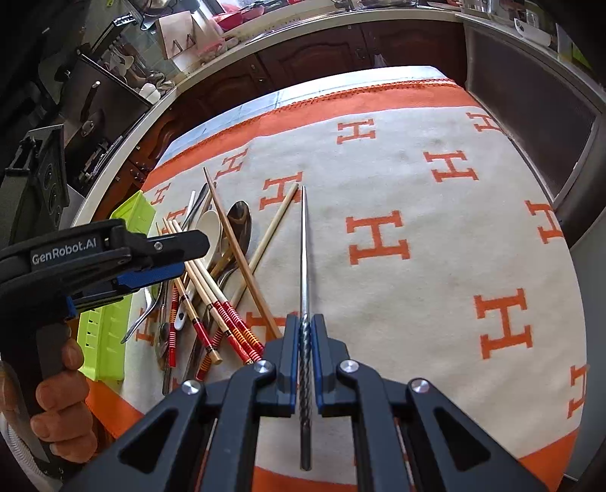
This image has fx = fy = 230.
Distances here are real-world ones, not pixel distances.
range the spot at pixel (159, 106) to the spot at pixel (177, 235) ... 0.799 metres.
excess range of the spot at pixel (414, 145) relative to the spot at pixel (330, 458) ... 0.088 metres.
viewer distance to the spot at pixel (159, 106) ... 0.556 metres.
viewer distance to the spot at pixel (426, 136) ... 0.201 metres.
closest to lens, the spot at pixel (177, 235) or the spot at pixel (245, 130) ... The spot at pixel (177, 235).
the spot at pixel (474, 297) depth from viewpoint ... 0.126 metres.
